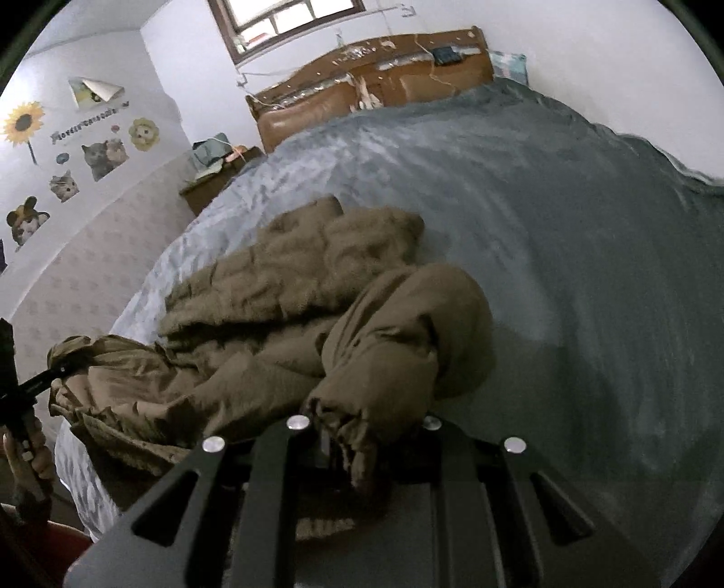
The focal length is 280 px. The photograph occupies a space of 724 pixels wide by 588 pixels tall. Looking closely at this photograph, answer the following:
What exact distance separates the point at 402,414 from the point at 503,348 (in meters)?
0.227

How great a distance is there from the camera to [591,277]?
26.9cm

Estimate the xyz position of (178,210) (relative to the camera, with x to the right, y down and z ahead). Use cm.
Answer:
(-147.8, -72.5, 183.2)

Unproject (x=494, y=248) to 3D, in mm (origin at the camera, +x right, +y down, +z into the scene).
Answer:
(192, -74, 371)

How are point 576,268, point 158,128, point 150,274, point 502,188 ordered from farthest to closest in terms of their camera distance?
point 158,128 > point 150,274 > point 502,188 > point 576,268

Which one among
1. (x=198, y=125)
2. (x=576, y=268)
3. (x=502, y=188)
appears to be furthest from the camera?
(x=198, y=125)

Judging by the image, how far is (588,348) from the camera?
8.49 inches

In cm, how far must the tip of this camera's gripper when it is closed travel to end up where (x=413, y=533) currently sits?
15.2

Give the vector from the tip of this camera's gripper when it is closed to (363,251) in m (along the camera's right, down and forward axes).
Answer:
(0.001, -0.100, 0.237)

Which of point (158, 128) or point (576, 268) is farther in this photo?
point (158, 128)

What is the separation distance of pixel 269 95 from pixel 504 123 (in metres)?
1.747

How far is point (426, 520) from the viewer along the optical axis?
0.537 feet

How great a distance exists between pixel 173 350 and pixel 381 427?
423 millimetres

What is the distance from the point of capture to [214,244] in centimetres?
74.7

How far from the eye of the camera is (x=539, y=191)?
0.434 metres

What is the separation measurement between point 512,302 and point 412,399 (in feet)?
0.882

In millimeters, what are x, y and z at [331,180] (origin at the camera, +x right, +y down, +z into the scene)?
(-98, -378, 829)

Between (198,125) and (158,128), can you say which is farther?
(198,125)

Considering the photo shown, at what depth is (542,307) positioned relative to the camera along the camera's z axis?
0.899 feet

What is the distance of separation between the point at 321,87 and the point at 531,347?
2145 mm

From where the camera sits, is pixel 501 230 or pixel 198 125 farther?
pixel 198 125

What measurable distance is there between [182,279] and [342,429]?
2.482 ft

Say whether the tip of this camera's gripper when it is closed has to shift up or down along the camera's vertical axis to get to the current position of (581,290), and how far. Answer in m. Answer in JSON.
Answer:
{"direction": "up", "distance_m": 0.048}

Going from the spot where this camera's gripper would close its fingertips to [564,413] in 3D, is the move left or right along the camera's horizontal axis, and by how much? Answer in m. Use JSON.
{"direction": "right", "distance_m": 0.180}

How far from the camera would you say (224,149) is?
1861 mm

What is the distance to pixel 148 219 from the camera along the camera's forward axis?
1518 mm

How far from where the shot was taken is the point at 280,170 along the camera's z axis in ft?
3.936
